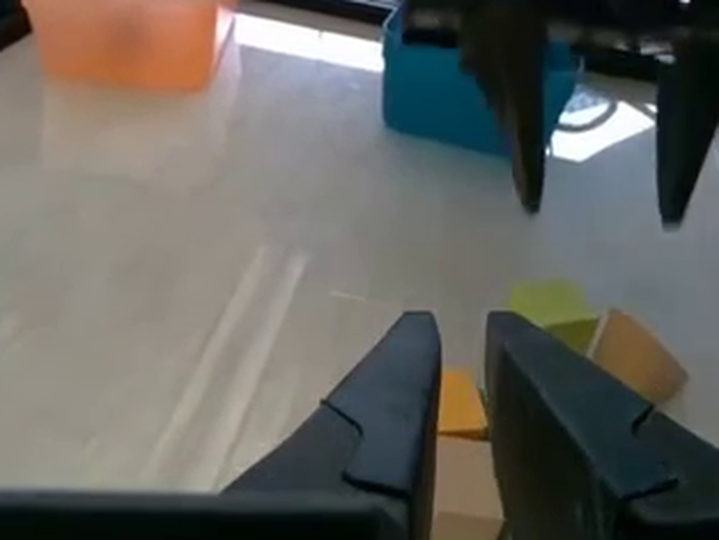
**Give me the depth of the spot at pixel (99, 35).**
46.9 centimetres.

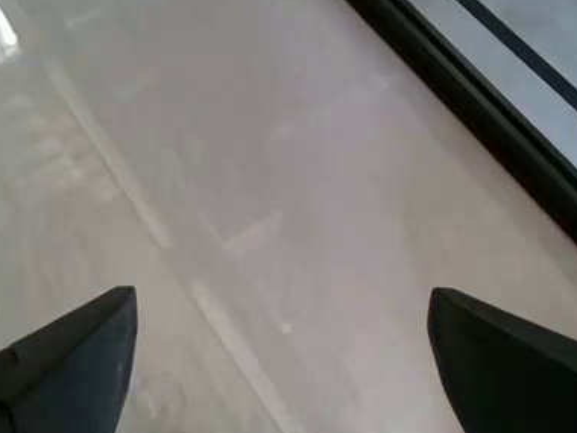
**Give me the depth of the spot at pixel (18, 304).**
22.8 centimetres.

